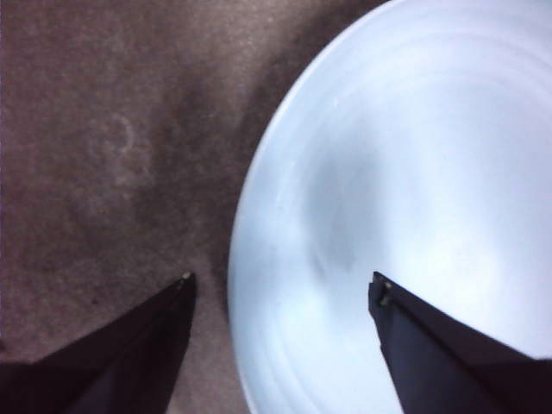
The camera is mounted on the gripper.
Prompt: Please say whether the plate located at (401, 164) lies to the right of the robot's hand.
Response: yes

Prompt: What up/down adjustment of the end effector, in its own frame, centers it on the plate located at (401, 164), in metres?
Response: 0.035 m up

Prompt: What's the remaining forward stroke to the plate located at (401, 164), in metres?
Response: 0.029 m

